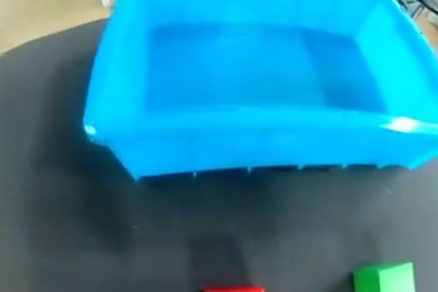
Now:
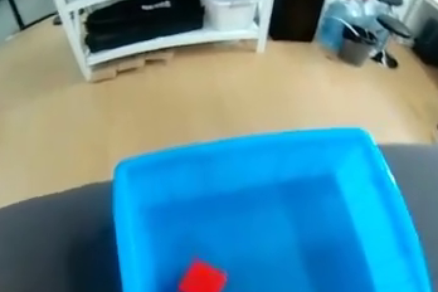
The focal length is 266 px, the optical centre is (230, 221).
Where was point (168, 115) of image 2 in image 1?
hidden
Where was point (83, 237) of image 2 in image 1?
[77, 59]
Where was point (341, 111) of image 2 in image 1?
hidden
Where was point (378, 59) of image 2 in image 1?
hidden
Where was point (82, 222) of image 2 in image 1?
[80, 48]
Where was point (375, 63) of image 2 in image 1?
hidden
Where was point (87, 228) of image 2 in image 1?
[84, 52]
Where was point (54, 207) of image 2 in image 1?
[55, 41]
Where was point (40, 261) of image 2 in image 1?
[25, 87]
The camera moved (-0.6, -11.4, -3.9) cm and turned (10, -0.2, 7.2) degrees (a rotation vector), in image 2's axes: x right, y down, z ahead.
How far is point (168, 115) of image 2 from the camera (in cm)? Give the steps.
Same point in image 1: hidden, so can't triangulate
Estimated depth ≈ 123.7 cm
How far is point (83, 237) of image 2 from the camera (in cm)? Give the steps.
Same point in image 1: (77, 59)
Lens distortion: too large to triangulate
Estimated depth ≈ 24.2 cm
